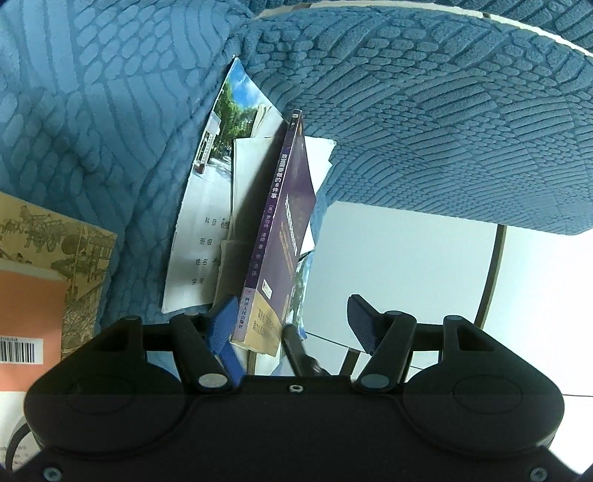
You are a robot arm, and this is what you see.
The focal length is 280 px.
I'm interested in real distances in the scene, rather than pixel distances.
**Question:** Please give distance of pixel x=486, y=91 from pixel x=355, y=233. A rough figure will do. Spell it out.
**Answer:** Forty-two centimetres.

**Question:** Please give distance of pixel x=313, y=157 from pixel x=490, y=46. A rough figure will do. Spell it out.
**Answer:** Twenty-five centimetres.

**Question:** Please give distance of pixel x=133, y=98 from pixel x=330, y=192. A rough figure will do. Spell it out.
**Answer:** Thirty-seven centimetres.

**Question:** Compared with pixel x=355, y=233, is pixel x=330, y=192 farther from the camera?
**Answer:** No.

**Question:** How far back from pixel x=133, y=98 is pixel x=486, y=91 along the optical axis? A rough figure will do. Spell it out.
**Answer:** Three centimetres.

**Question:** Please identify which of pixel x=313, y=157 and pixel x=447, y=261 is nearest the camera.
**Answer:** Pixel x=313, y=157.

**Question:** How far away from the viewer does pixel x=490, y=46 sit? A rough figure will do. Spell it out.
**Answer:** Eleven centimetres.

